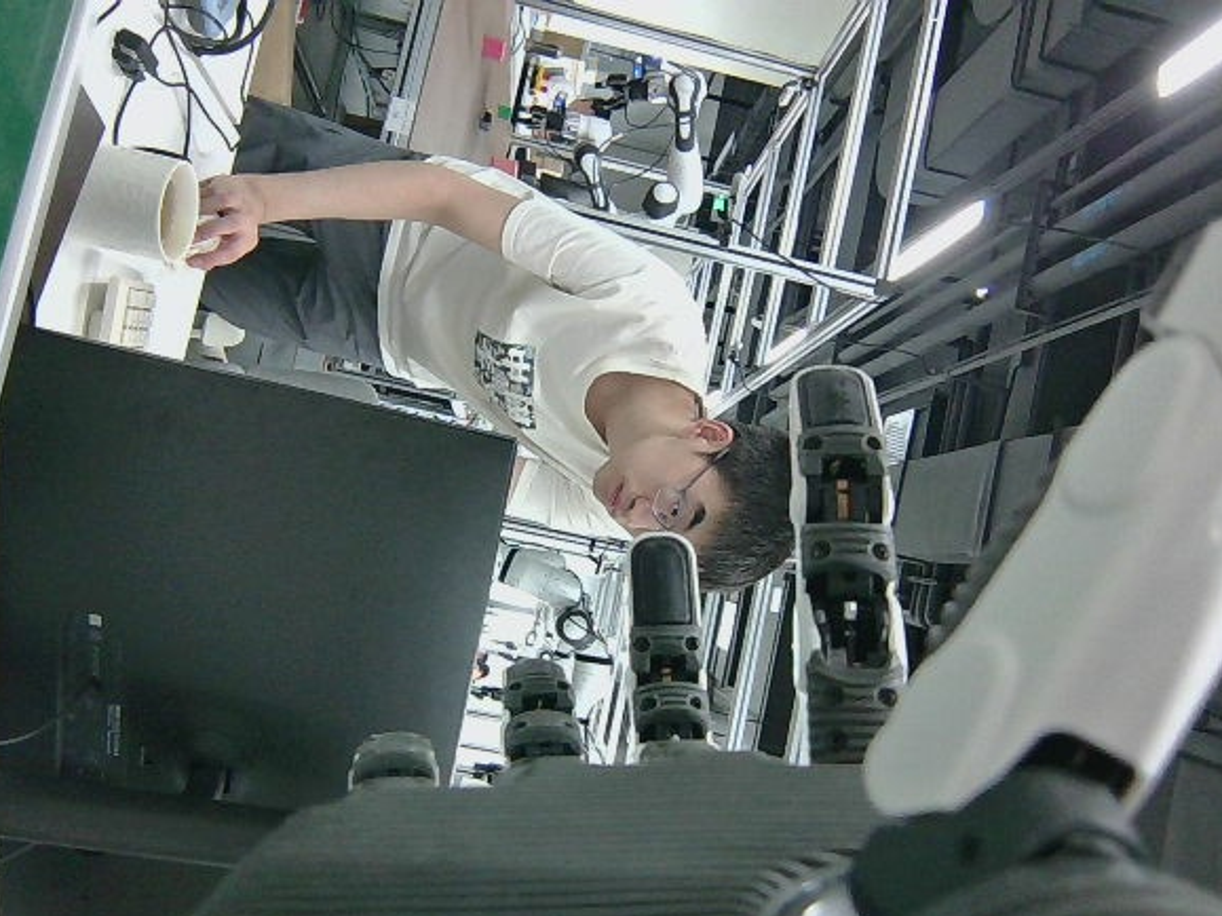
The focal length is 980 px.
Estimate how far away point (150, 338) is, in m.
1.025
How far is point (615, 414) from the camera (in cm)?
137.1
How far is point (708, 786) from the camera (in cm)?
11.6
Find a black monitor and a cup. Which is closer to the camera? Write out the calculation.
Black monitor: pixel (277, 549), depth ≈ 61.6 cm
Cup: pixel (138, 210), depth ≈ 78.7 cm
Comparison: 61.6 < 78.7
Closer: black monitor
